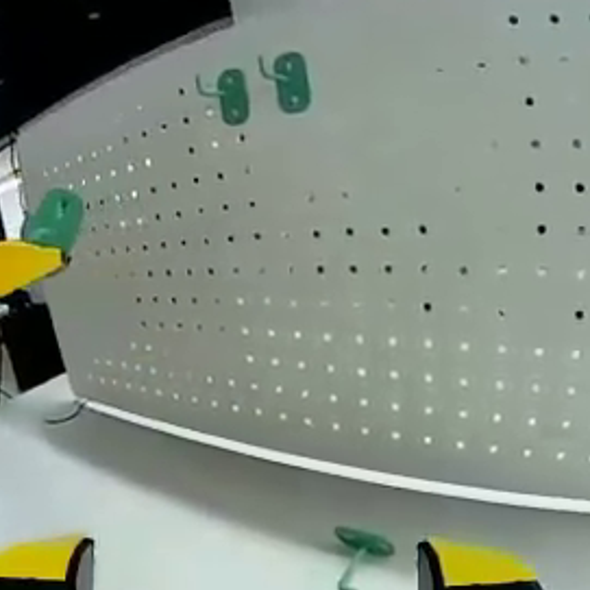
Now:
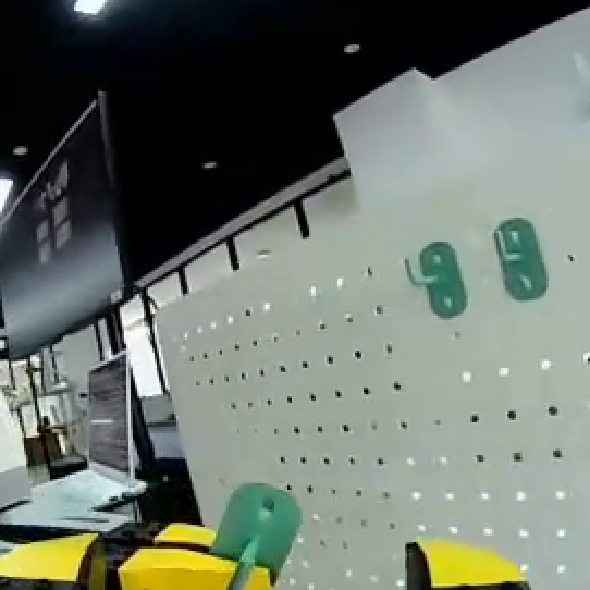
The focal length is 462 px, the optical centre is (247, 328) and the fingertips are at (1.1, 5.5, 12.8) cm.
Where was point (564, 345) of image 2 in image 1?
[346, 165]
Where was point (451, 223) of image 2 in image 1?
[244, 53]
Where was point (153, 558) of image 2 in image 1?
out of view
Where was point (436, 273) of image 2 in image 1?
[226, 90]
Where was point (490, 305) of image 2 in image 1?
[267, 116]
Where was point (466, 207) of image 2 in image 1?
[256, 41]
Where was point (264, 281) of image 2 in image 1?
[103, 102]
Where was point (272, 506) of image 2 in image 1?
[65, 206]
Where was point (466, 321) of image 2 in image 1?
[249, 128]
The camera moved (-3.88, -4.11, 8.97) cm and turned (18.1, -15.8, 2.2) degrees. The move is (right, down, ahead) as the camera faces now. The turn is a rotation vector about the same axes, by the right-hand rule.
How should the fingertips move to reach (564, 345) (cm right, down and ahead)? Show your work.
Same point in image 1: (346, 165)
Lens distortion: too large to triangulate
Depth ~ 20.2 cm
Right of the camera ~ 16.8 cm
Down from the camera ~ 0.9 cm
Offset = (right, down, depth) - fingertips = (16.8, 0.9, 20.2) - (1.1, 5.5, 12.8) = (15.7, -4.6, 7.4) cm
Is that point where the fingertips would close? no
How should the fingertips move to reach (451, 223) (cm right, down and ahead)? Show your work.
Same point in image 1: (244, 53)
Lens distortion: too large to triangulate
Depth ~ 24.6 cm
Right of the camera ~ 11.9 cm
Down from the camera ~ -6.1 cm
Offset = (right, down, depth) - fingertips = (11.9, -6.1, 24.6) - (1.1, 5.5, 12.8) = (10.8, -11.6, 11.8) cm
Is that point where the fingertips would close? no
